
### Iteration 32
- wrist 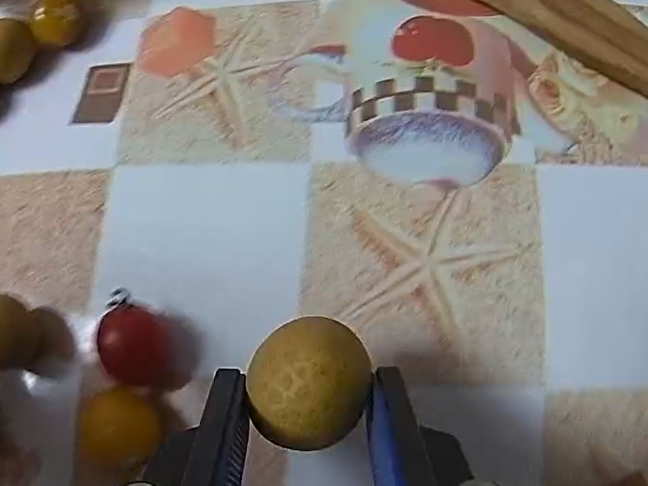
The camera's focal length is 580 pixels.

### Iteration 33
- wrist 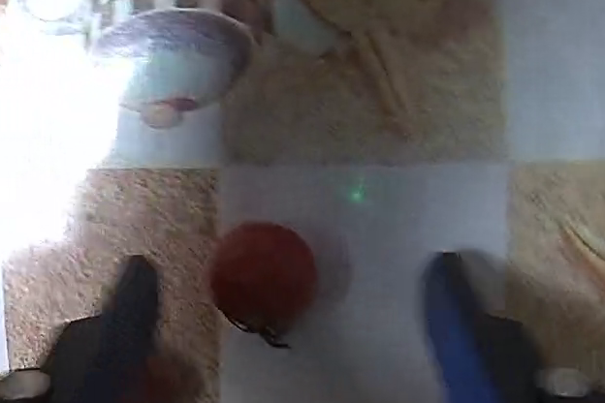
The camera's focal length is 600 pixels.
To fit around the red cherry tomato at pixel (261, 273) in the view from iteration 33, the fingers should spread 23mm.
